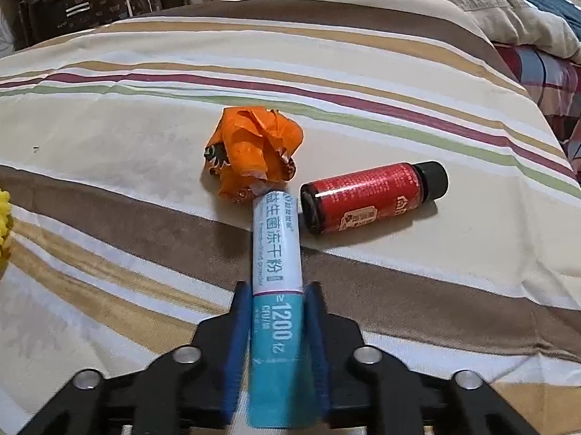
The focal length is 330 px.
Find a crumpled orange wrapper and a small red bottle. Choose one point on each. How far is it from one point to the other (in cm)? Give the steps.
Crumpled orange wrapper: at (255, 152), depth ≈ 13.1 cm
Small red bottle: at (365, 198), depth ≈ 13.4 cm
Offset across the image ≈ 4.9 cm
Depth offset = 13.4 − 13.1 = 0.3 cm
Distance = √(offset across the image² + depth offset²) = √(4.9² + 0.3²) = 4.9 cm
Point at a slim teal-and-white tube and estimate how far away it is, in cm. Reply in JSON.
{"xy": [276, 273], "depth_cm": 12.1}
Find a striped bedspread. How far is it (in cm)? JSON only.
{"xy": [118, 91], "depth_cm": 23.5}
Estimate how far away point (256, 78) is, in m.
0.234
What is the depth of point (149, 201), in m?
0.161
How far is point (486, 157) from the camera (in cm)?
17.5
